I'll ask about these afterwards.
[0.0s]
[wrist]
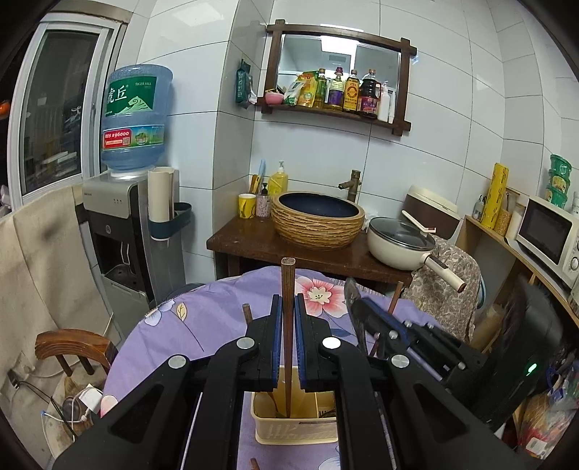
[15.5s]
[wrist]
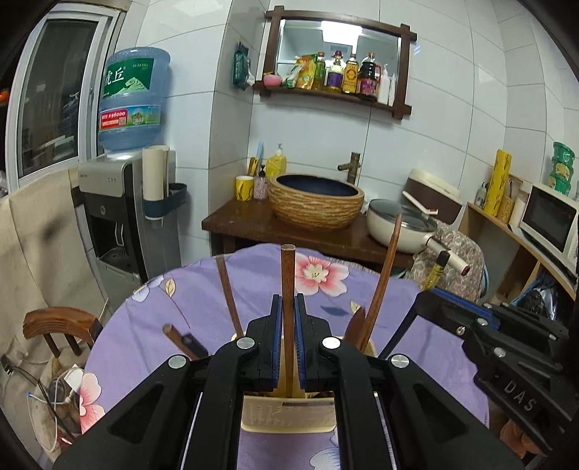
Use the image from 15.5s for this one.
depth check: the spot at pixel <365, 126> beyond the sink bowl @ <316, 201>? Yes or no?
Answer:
yes
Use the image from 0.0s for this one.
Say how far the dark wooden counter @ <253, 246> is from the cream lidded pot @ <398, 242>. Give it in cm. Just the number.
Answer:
51.8
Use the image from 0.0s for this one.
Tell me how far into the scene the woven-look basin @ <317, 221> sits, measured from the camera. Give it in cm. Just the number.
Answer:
74.1
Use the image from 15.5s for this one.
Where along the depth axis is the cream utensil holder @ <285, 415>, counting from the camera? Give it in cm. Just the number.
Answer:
17.3
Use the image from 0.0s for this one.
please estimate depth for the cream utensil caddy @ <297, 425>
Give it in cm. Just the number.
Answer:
17.6
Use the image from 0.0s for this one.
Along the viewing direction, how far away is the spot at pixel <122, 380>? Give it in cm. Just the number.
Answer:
26.2
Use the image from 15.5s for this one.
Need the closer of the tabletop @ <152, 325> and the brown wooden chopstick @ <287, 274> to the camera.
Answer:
brown wooden chopstick
